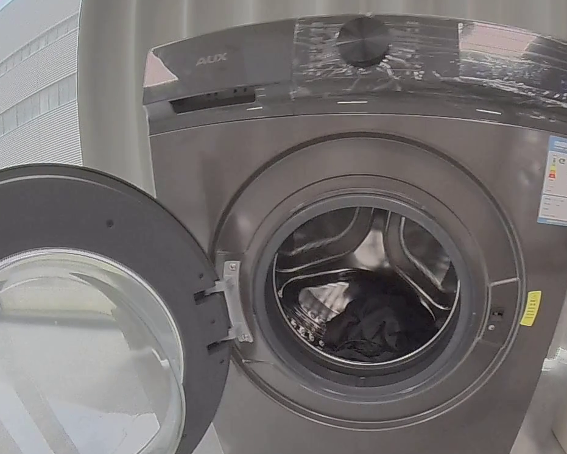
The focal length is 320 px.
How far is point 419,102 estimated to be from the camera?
340mm

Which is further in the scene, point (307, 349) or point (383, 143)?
point (307, 349)

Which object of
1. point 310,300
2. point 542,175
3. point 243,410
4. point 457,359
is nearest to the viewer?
point 542,175

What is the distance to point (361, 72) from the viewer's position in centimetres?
34.7

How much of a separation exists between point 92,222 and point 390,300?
506mm

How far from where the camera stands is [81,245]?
12.99 inches

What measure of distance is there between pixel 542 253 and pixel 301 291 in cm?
54.4

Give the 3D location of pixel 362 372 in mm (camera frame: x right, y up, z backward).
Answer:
(131, -250, -497)

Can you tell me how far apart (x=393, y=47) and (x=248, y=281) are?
35.3cm

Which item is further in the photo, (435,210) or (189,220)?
(189,220)

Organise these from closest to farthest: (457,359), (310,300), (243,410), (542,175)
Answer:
(542,175)
(457,359)
(243,410)
(310,300)

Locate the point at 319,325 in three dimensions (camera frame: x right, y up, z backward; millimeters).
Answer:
(77, -222, -698)

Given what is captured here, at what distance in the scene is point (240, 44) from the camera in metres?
0.391

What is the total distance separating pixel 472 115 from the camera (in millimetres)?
324

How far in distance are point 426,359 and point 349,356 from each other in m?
0.162

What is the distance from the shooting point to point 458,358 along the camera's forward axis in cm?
38.4

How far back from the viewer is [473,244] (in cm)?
35.8

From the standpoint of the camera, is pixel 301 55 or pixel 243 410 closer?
pixel 301 55

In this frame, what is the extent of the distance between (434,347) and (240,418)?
0.380 meters

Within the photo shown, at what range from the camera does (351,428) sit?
45.5cm

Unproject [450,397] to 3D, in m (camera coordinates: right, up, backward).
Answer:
(0.256, -0.262, -0.397)

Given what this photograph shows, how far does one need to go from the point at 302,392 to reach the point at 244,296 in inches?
7.42

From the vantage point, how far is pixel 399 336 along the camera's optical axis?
0.534 metres
